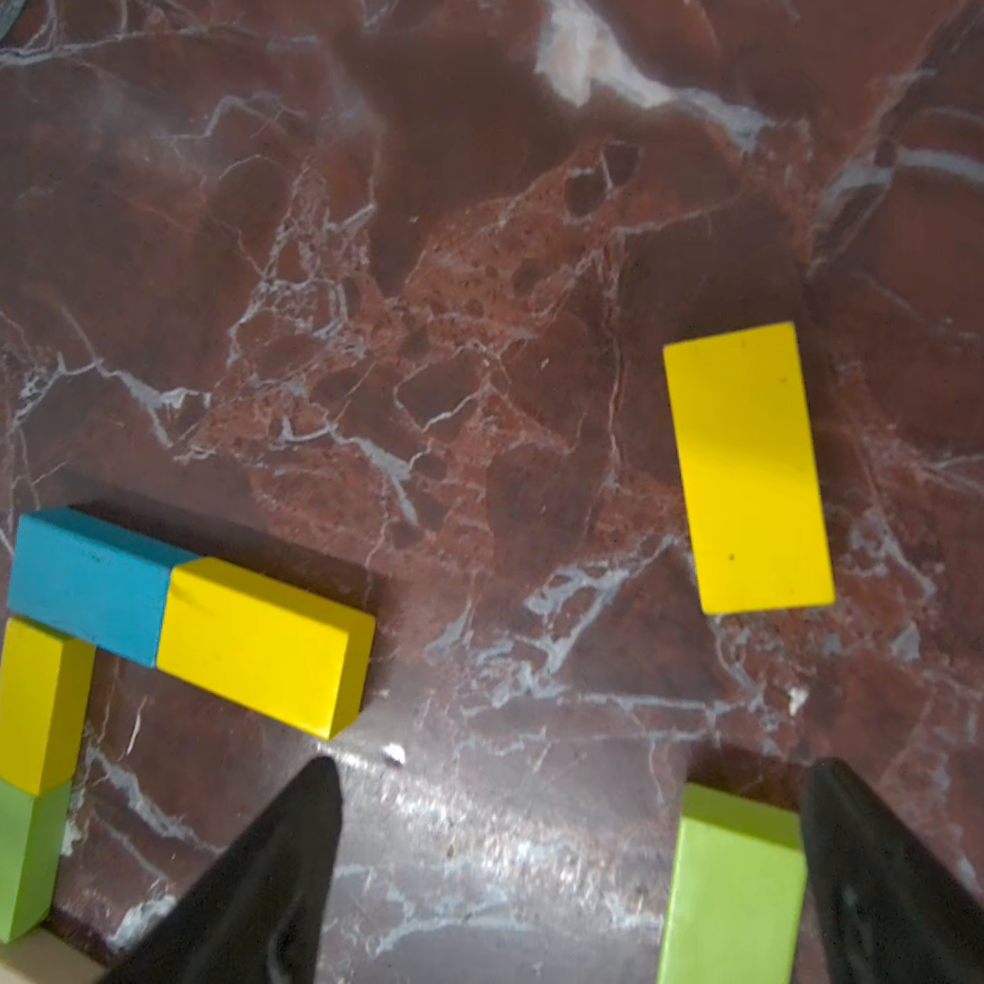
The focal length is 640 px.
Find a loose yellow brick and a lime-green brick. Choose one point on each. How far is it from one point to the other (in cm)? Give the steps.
Loose yellow brick: at (751, 469), depth ~ 14.8 cm
Lime-green brick: at (733, 882), depth ~ 15.1 cm
Offset in the image plane ~ 9.1 cm
Depth offset = 15.1 - 14.8 = 0.3 cm
Distance = sqrt(offset in the image plane**2 + depth offset**2) = sqrt(9.1**2 + 0.3**2) = 9.1 cm
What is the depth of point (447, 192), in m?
0.180
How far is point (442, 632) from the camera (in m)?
0.184
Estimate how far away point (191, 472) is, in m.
0.203
